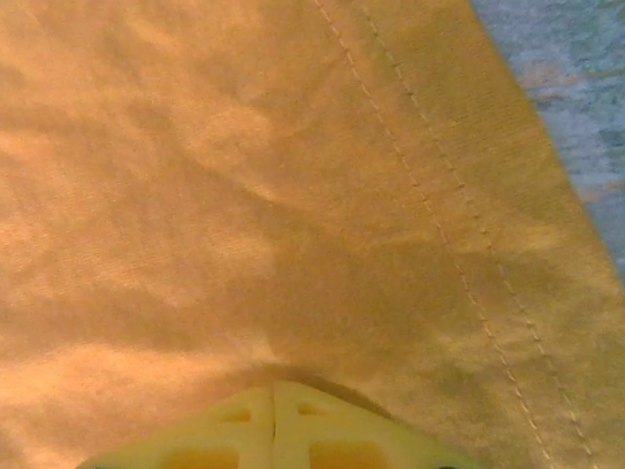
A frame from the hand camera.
Prompt: Tell me which of the spot at x=612, y=192 and the spot at x=109, y=340 sits nearer to the lens.
Response: the spot at x=612, y=192

Prompt: The spot at x=347, y=136 closer than 0.2 metres to the lens? Write 1 for yes and 0 for no.
Response: 1

Prompt: Estimate the camera's range to the spot at x=415, y=411.
Response: 0.095 metres

Prompt: So how far away from us is the spot at x=94, y=292 in this picture?
Response: 0.107 metres

Prompt: I'd like the distance from the camera to the spot at x=539, y=43.
Response: 0.086 metres

Prompt: i need the depth for the spot at x=28, y=386
Response: 0.112 metres

Prompt: I need the actual distance from the spot at x=612, y=192 to the spot at x=28, y=386, not the on-screen one.
Response: 0.120 metres

